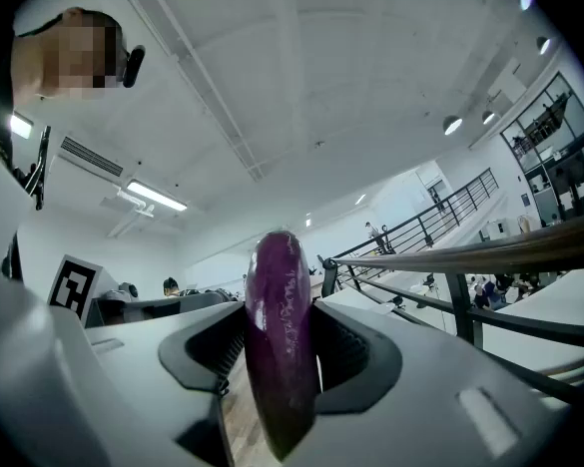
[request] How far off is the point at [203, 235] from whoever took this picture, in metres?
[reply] I'd estimate 3.569 metres.
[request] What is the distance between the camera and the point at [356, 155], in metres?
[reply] Approximately 3.409 metres.
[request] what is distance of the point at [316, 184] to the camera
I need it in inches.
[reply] I'd say 137.4 inches.
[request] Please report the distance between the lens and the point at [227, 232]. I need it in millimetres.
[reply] 3522 millimetres, roughly.
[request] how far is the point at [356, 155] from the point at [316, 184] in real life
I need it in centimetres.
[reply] Somewhere around 131.2 centimetres.
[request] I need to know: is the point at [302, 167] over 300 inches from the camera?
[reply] nope
